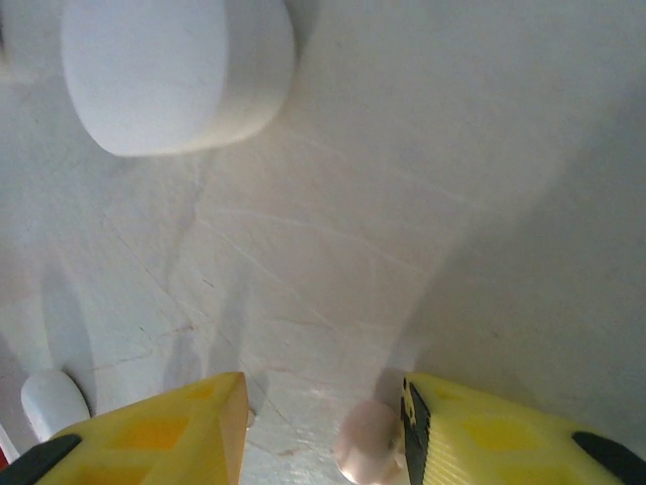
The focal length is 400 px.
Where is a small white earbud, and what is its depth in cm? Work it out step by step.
Location: (48, 403)
Endpoints: (25, 413), (78, 387)
Apparent size = √((78 - 25)² + (413 - 387)²) = 59 px
True size ≈ 3.4 cm
Depth = focal length · true size / apparent size = 400 · 3.4 / 59 = 23.1 cm
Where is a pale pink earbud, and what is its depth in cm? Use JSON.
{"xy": [366, 447], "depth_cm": 9.4}
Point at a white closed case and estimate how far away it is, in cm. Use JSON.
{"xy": [177, 67], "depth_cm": 7.4}
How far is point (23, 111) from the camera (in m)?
0.171
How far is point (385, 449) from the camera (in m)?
0.094
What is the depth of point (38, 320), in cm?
23.3
